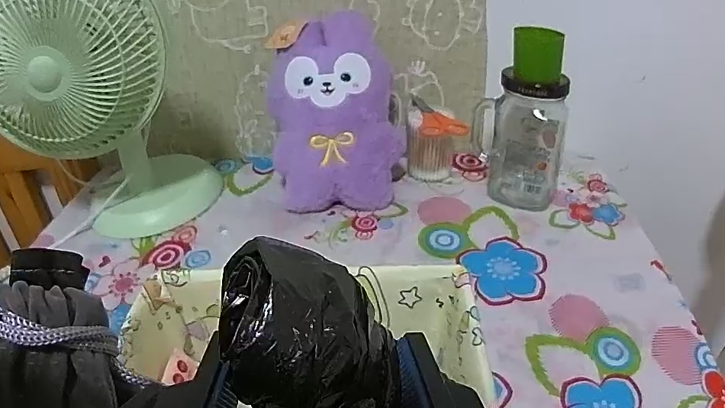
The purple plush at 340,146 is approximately 12.0 centimetres in width.
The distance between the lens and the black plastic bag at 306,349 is 9.0 centimetres.
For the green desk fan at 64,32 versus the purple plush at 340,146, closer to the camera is the green desk fan.
